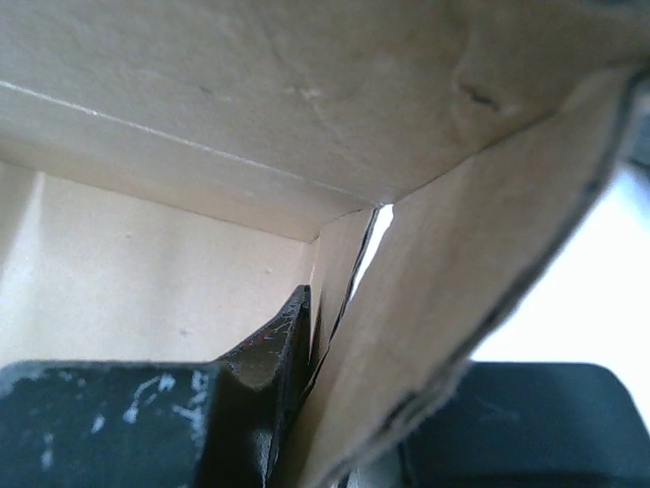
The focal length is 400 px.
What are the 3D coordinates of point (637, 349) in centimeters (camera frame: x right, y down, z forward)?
(25.1, 8.2, 31.6)

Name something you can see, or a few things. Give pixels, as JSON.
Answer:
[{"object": "box", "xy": [254, 81]}]

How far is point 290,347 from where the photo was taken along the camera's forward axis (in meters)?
0.09

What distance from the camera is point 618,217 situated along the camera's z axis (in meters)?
0.35

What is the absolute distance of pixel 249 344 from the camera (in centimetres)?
9.1

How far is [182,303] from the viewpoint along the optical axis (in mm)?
257

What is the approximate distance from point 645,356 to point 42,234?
452mm

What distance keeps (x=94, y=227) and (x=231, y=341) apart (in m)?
0.12

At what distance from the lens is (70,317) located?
0.815ft

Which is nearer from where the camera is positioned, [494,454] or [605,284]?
[494,454]

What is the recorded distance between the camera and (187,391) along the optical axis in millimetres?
32

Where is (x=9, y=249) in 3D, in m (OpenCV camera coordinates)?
(-0.199, 0.002, 0.248)

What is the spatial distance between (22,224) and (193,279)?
114 millimetres

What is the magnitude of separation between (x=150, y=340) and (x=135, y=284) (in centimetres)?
3.7

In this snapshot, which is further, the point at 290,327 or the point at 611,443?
the point at 290,327

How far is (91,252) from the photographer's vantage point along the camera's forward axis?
0.823ft

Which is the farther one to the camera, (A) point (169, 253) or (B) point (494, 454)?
(A) point (169, 253)

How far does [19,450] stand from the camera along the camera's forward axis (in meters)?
0.03
